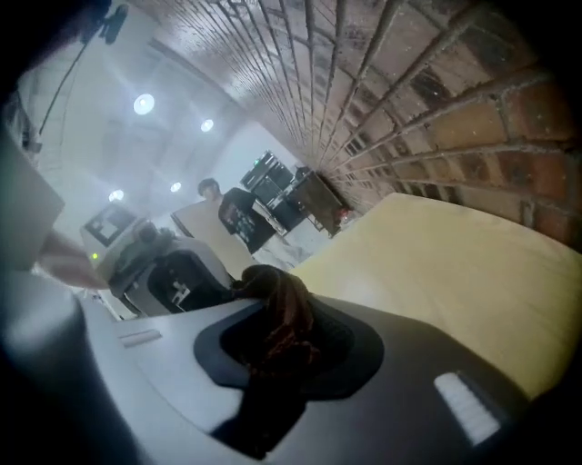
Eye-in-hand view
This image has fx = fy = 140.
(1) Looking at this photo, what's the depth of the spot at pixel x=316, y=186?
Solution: 1.81 m
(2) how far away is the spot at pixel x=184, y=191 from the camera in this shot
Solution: 4.68 m
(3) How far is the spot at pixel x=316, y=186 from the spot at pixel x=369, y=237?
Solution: 1.60 m
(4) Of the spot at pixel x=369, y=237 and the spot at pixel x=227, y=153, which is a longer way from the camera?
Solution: The spot at pixel x=227, y=153
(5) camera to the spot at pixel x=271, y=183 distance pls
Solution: 4.92 m
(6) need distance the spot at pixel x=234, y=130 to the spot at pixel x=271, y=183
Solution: 2.43 m
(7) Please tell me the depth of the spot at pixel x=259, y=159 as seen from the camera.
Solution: 4.65 m
